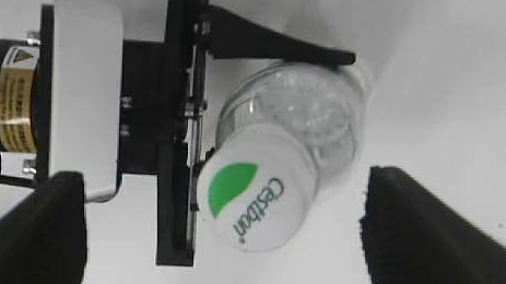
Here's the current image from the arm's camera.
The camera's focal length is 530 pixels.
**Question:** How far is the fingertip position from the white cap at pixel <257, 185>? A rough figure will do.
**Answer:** about 3 cm

